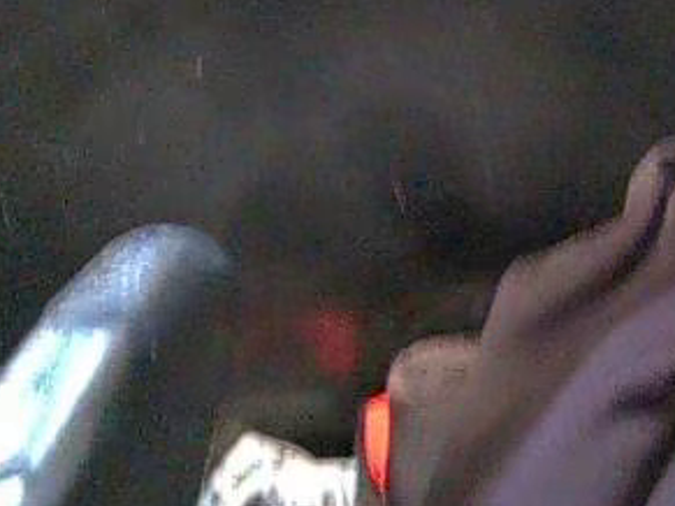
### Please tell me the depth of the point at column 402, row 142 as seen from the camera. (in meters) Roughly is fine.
0.20

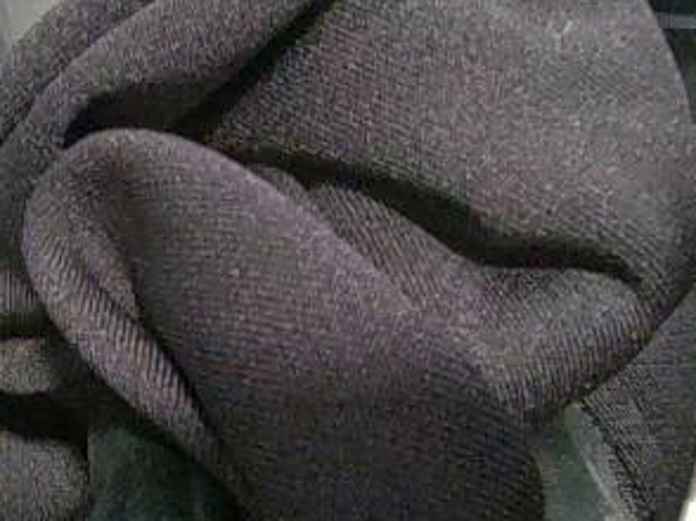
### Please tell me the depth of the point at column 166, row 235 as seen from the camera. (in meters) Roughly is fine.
0.07

